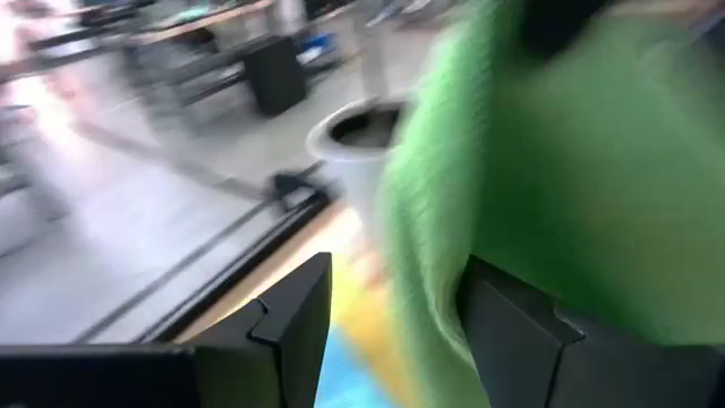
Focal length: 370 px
distance camera the spot at 240,243
[centimeters] Reply in plain English.
It's roughly 187 centimetres from the lens.
distance camera the spot at 167,154
[centimeters] Reply in plain English.
It's roughly 291 centimetres from the lens.
distance camera the spot at 165,331
[centimeters] Reply in plain English.
It's roughly 35 centimetres from the lens.
distance camera the spot at 53,59
[centimeters] Reply in plain English.
It's roughly 275 centimetres from the lens.
distance camera the spot at 90,88
[centimeters] Reply in plain English.
It's roughly 298 centimetres from the lens.
distance camera the spot at 263,43
[centimeters] Reply in plain English.
It's roughly 282 centimetres from the lens.
Give me the range from the camera to the spot at 163,59. [centimeters] Reply in plain English.
The depth is 273 centimetres.
